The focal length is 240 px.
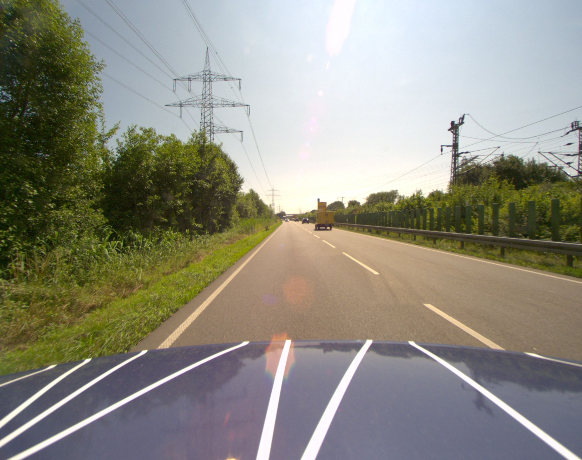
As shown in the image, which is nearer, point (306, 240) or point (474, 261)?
point (474, 261)

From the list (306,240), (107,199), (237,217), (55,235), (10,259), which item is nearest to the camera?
(10,259)

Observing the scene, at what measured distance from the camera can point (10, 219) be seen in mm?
5020

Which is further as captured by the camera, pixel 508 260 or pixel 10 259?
pixel 508 260

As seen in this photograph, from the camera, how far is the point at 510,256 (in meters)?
10.1

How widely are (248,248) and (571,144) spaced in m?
31.3

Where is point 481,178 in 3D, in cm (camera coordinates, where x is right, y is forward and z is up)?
(3868, 4874, 1057)

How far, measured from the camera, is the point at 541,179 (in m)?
39.9

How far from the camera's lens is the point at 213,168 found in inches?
661

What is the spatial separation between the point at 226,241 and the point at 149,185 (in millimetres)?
7404

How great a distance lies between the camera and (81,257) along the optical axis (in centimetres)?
692

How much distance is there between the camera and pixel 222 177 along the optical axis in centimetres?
1809

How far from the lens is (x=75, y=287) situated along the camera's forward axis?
643cm

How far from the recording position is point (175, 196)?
1245 centimetres

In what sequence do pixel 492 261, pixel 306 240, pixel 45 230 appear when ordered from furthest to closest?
pixel 306 240, pixel 492 261, pixel 45 230

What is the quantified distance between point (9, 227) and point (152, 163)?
5.78 m

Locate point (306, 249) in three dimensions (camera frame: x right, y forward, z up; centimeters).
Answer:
(80, 1250, -102)

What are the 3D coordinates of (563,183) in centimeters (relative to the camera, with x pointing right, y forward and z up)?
(4117, 3641, 709)

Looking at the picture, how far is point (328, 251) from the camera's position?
466 inches

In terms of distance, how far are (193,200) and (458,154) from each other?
999 inches

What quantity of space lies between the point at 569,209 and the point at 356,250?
336 inches

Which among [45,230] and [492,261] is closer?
[45,230]

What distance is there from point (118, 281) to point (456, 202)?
58.5 feet
